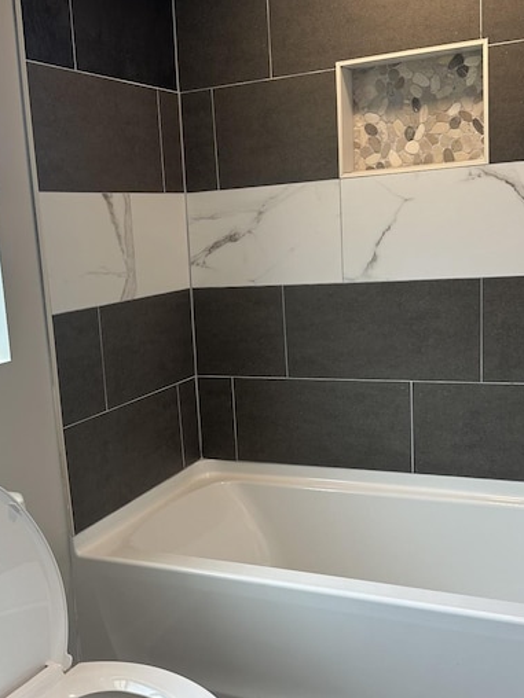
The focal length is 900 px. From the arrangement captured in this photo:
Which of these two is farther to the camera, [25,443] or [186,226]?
[186,226]

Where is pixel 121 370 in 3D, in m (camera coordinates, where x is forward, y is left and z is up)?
(2.76, 0.43, -0.07)

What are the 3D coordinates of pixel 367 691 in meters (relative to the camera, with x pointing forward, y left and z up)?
(2.23, -0.27, -0.87)

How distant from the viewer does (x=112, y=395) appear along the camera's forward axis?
2.72 meters

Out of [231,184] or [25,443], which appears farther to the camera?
[231,184]

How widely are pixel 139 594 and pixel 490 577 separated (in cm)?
109

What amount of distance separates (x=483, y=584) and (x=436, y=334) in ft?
2.60

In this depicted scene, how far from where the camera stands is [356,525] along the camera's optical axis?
2.95 m

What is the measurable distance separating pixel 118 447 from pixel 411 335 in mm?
982

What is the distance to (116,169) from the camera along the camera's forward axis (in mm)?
2717

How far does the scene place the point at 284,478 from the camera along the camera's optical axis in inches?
122

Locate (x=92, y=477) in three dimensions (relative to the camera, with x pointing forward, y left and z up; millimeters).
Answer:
(2630, 502, -382)

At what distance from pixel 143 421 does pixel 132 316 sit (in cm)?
34

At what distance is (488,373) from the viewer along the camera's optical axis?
2767mm

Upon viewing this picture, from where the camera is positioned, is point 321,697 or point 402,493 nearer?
point 321,697

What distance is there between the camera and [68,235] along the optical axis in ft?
8.20

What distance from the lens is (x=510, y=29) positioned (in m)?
2.60

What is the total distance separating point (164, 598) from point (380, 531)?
2.70ft

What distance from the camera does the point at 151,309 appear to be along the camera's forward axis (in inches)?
115

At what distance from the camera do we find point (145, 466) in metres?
2.89

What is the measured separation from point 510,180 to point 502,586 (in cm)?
122
